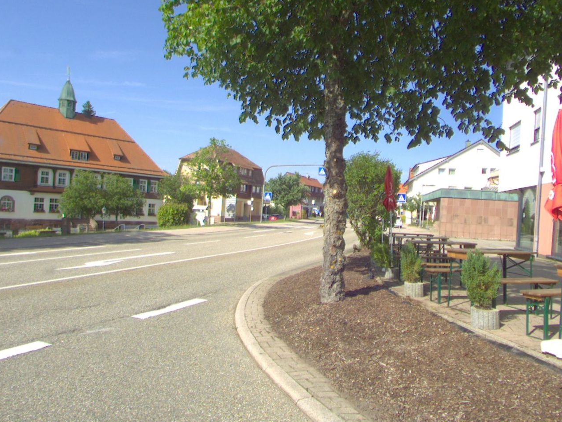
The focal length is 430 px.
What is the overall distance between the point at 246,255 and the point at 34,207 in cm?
5255

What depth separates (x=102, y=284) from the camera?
8.68m

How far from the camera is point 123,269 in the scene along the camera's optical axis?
35.4 feet

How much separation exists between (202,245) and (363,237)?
6.54 metres

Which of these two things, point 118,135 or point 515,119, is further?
point 118,135

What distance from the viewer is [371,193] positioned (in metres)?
16.2

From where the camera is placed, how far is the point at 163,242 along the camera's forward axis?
61.7ft

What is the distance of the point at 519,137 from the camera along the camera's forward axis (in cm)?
1942

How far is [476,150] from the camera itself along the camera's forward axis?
64882mm

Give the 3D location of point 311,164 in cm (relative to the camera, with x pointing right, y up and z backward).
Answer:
(311, 454, -4447)

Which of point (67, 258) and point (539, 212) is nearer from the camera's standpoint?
point (67, 258)

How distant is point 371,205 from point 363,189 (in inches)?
41.6

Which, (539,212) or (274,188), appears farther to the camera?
(274,188)

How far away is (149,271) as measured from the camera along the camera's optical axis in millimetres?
10724

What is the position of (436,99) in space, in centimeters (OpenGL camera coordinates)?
(250, 171, -704)

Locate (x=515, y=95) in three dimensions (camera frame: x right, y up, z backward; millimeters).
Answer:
(3774, 1781, -7103)

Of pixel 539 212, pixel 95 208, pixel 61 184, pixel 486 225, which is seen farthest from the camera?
pixel 61 184

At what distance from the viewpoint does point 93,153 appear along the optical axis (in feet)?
209

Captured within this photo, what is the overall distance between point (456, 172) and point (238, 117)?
2483 inches

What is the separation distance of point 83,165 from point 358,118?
60.8 metres

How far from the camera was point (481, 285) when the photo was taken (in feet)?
16.1

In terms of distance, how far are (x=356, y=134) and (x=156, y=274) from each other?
5563 mm

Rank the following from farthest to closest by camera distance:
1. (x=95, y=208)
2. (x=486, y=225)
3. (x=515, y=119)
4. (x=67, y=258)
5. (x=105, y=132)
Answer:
(x=105, y=132), (x=95, y=208), (x=486, y=225), (x=515, y=119), (x=67, y=258)
